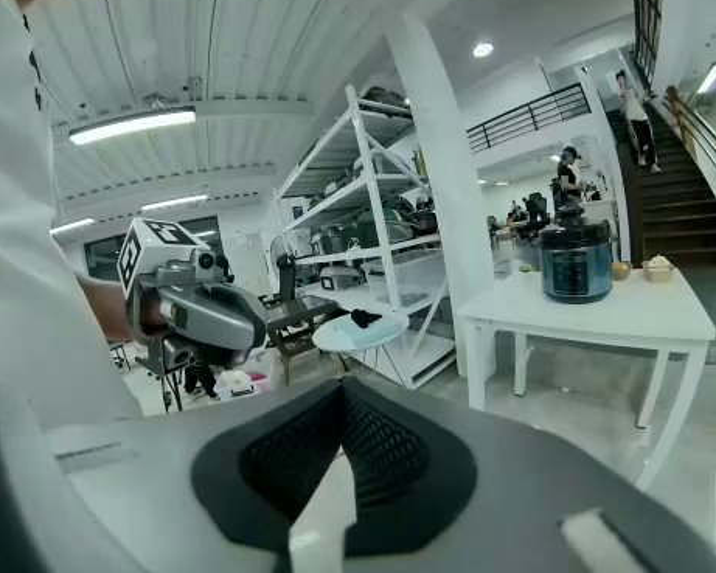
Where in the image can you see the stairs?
(687, 197)

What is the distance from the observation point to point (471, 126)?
5.97m

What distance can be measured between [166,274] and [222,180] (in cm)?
459.1

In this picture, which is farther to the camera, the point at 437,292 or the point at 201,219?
the point at 201,219

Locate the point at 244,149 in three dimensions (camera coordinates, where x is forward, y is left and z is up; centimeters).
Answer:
(313.9, 180.4, 216.2)

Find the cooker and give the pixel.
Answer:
(576, 260)

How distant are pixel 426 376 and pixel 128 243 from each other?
1737mm

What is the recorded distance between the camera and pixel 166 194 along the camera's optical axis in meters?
3.56

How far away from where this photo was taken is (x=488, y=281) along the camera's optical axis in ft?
4.79

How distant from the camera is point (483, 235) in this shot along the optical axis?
1414mm

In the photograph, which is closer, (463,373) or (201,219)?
(463,373)

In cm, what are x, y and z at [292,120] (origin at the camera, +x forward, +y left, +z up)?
(269.8, 88.5, 227.4)

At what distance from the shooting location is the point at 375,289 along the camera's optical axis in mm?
1735

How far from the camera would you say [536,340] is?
1709 mm

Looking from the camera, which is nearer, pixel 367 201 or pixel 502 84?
pixel 367 201

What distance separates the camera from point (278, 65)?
5.291ft

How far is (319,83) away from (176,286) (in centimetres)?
290.3

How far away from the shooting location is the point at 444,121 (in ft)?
4.04

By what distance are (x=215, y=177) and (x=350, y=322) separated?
4.10m
